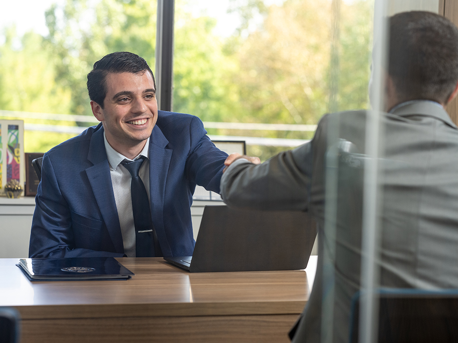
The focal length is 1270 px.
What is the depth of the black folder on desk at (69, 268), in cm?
310.0
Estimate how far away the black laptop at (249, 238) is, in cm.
312.6
